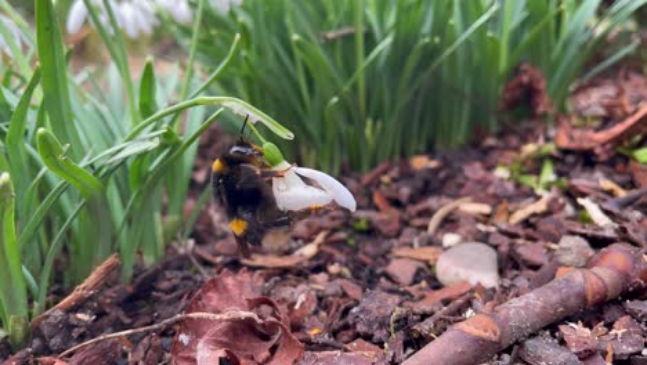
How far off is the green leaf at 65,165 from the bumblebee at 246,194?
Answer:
3.8 centimetres
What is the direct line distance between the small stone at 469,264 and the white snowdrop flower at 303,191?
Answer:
5.8 centimetres
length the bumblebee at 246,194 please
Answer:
2.3 centimetres
